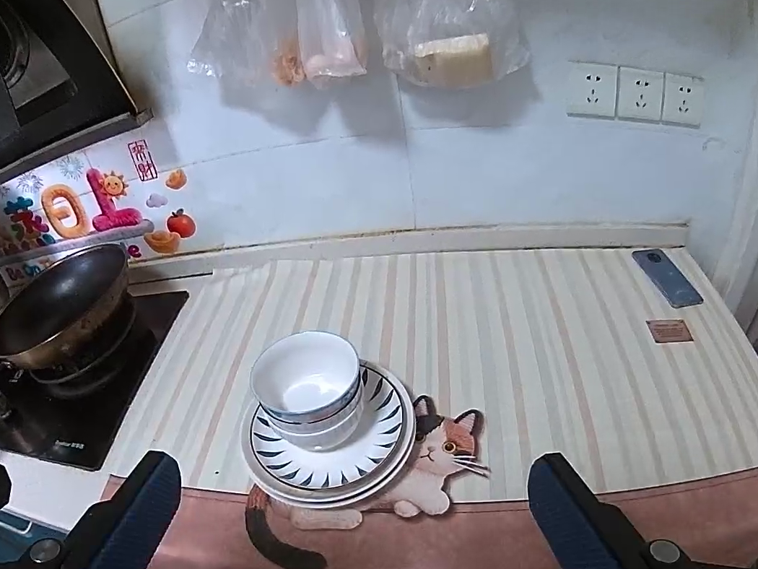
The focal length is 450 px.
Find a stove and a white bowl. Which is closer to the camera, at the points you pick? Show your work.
Stove: at (45, 415), depth ≈ 64.2 cm
White bowl: at (305, 380), depth ≈ 50.9 cm
Comparison: 50.9 < 64.2
Answer: white bowl
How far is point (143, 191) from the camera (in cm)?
77.7
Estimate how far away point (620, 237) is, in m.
0.722
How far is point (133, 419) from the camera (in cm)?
61.4
